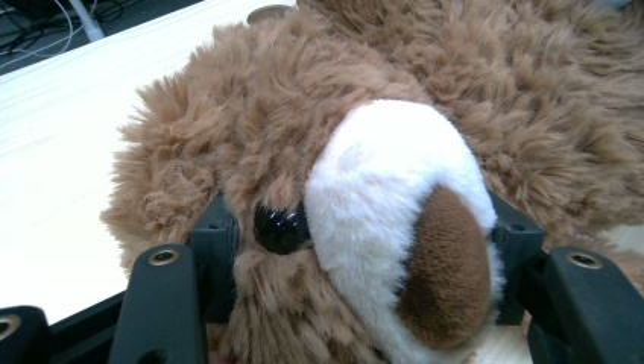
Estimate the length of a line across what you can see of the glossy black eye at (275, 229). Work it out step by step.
Physical span ≈ 1.3 cm
Endpoints: (256, 231), (308, 227)
Span in the image = √((308 − 256)² + (231 − 227)²) = 52 px
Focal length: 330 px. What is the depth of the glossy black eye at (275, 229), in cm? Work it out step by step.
Distance = focal length × physical span ÷ span in the image = 330 × 1.3 ÷ 52 = 8.2 cm
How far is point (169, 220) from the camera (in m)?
0.09
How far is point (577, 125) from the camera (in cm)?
14.3
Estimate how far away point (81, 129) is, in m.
0.23
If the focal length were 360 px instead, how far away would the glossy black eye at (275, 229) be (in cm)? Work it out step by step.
Distance = focal length × physical span ÷ span in the image = 360 × 1.3 ÷ 52 = 9.0 cm
